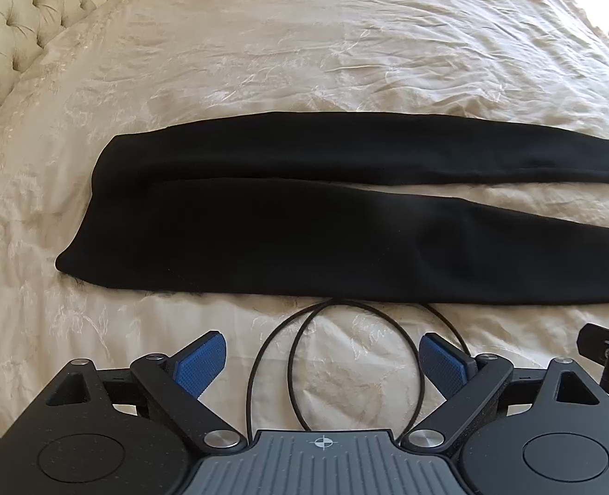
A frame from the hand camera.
> Where in the image can you see the pants? Write "N/A" for anything that's not in the picture.
(234, 232)
> How far does the spot at (188, 441) lie from the point of view of this shot in mm? A rough figure will do. Tell me briefly.
Maybe 61 millimetres.
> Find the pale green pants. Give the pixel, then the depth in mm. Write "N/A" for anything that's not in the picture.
N/A
